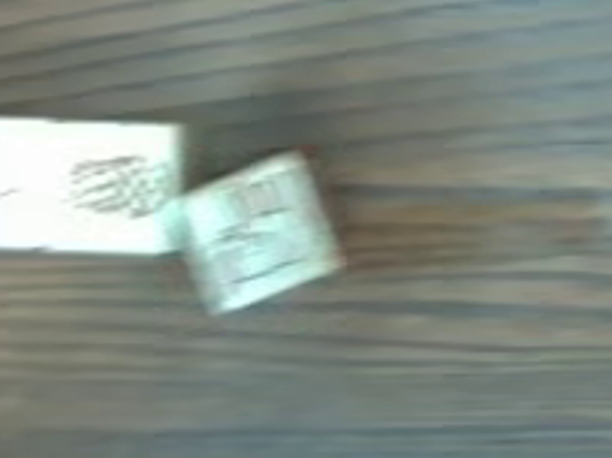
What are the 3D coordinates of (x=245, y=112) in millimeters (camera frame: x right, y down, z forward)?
(-15, -30, 258)

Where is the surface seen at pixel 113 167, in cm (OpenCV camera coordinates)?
(-4.5, -1.4, 23.3)

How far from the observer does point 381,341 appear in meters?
0.261

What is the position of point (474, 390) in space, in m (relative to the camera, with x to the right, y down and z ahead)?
(0.046, 0.044, 0.260)

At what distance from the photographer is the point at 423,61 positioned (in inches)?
9.89

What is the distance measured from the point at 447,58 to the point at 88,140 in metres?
0.091

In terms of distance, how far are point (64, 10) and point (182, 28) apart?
3.1 cm

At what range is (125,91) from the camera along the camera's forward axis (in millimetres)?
261

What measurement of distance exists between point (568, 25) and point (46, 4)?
13.4 cm

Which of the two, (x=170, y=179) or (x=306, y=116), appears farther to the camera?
(x=306, y=116)

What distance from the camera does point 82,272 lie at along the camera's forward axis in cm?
26.9

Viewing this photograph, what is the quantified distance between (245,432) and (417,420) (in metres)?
0.048

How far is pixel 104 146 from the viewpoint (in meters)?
0.233

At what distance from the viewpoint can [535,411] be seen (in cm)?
25.9

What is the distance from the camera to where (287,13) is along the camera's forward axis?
0.254 metres

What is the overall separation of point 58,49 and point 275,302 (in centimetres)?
8.7

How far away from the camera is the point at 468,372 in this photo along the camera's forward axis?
0.851 ft

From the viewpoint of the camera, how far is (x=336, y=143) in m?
0.256

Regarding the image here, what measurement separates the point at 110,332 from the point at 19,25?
8.5cm
